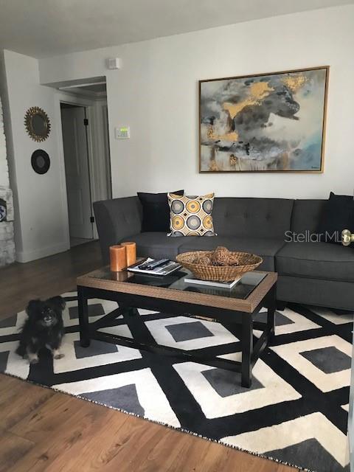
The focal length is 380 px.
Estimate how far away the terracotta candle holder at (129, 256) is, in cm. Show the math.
Edge pixels: (127, 242), (133, 265)
Actual size parallel to the image plane ≈ 15.0 cm
Apparent size = √((133 - 127)² + (265 - 242)²) = 24 px
Depth = focal length × actual size / apparent size = 380 × 15.0 / 24 = 237.5 cm
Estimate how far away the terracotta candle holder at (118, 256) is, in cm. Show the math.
Edge pixels: (116, 244), (118, 272)
Actual size parallel to the image plane ≈ 16.7 cm
Apparent size = √((118 - 116)² + (272 - 244)²) = 28 px
Depth = focal length × actual size / apparent size = 380 × 16.7 / 28 = 226.6 cm
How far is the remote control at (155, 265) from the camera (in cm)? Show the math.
Edge pixels: (139, 268), (169, 260)
Actual size parallel to the image plane ≈ 19.9 cm
Apparent size = √((169 - 139)² + (268 - 260)²) = 31 px
Depth = focal length × actual size / apparent size = 380 × 19.9 / 31 = 243.9 cm
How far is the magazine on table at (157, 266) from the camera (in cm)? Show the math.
Edge pixels: (130, 266), (179, 269)
Actual size parallel to the image plane ≈ 29.8 cm
Apparent size = √((179 - 130)² + (269 - 266)²) = 49 px
Depth = focal length × actual size / apparent size = 380 × 29.8 / 49 = 231.1 cm
